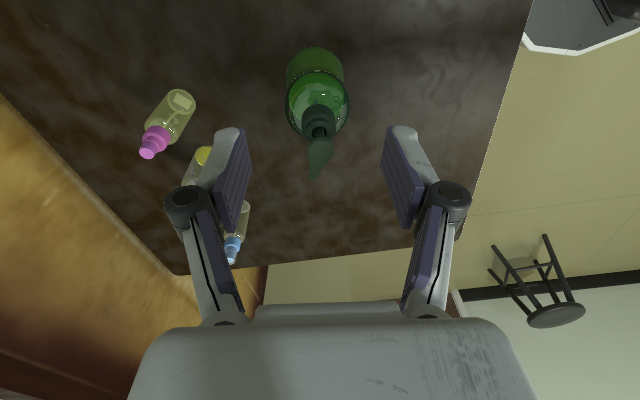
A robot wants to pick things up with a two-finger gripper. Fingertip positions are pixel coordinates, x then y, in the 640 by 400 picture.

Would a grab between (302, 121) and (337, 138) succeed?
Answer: Yes

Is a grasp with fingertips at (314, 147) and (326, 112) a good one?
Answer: No

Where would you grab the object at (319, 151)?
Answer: [[292, 134], [335, 150]]

